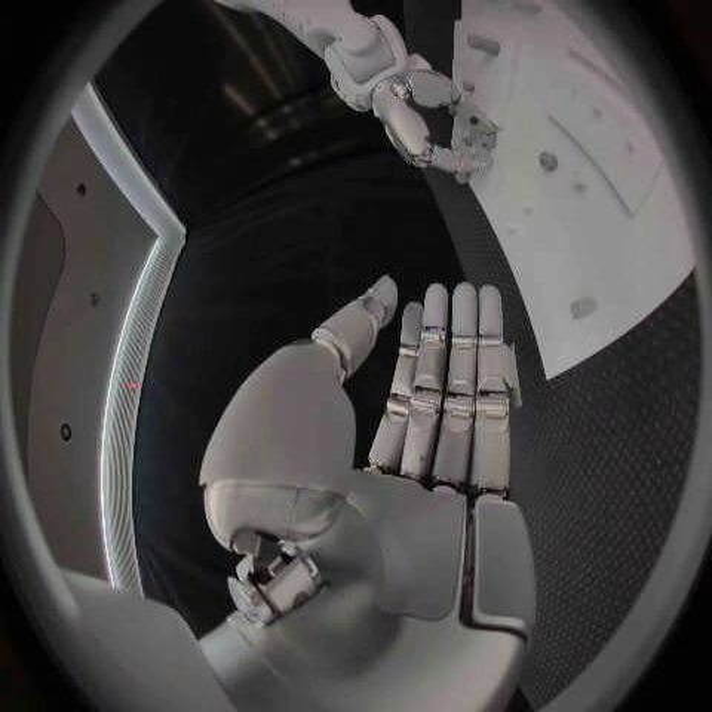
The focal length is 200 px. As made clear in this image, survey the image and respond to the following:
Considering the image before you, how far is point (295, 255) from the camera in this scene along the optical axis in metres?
0.895

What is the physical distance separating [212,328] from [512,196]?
1128mm

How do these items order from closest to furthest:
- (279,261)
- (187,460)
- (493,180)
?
(493,180) < (187,460) < (279,261)

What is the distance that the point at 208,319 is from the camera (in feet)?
2.849

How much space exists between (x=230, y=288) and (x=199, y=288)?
29.5 cm

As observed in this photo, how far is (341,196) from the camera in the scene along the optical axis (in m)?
0.999

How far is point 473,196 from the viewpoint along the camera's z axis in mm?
302

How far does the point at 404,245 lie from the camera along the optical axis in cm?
81.9

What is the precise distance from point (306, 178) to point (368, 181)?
0.444 m

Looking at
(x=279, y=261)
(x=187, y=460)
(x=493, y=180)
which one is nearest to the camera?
(x=493, y=180)

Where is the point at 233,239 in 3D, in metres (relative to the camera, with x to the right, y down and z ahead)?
(-0.784, -0.586, 1.047)

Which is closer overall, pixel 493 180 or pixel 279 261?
pixel 493 180

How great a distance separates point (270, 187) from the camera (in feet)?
3.861

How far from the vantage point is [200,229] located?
119.9cm

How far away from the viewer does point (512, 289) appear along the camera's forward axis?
25.0 centimetres

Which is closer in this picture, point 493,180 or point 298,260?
point 493,180

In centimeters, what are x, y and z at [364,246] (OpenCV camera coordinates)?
(2.3, -38.6, 84.6)

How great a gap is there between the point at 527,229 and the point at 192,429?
113.7 centimetres

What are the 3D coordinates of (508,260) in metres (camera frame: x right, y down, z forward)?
(0.218, -0.113, 0.237)

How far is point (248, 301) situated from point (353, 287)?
0.502 meters

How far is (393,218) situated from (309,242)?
0.418 m

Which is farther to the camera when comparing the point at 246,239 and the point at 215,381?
the point at 246,239

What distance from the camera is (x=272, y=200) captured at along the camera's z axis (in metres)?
1.109
